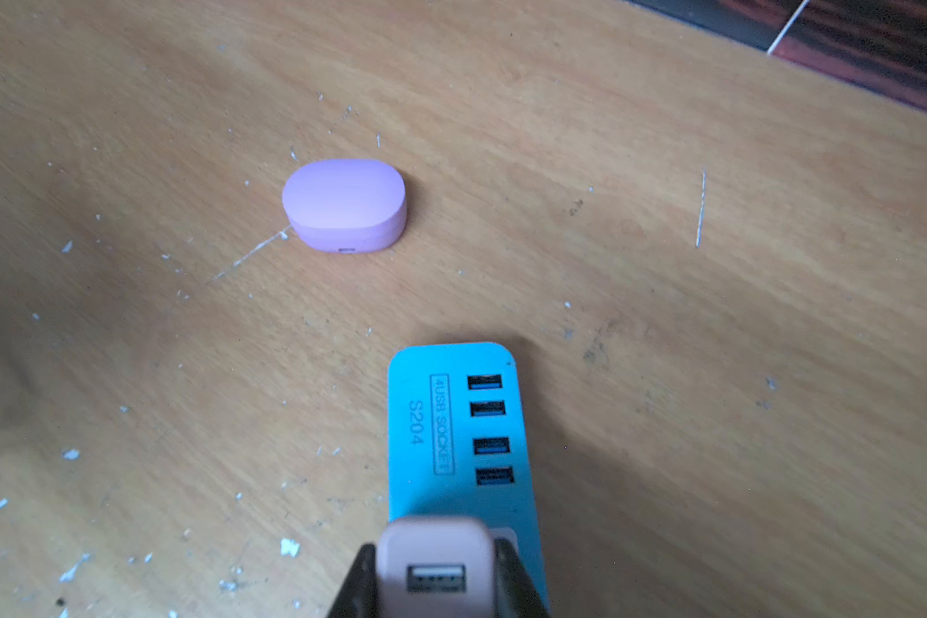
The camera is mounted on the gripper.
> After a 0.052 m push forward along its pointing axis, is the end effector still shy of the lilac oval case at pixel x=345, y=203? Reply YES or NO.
YES
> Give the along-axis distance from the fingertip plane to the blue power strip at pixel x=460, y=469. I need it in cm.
4 cm
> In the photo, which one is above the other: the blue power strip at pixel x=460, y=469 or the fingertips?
the blue power strip at pixel x=460, y=469
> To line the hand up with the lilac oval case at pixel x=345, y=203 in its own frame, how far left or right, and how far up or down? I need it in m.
left: 0.04 m, then up: 0.06 m
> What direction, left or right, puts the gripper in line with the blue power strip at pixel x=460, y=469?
right
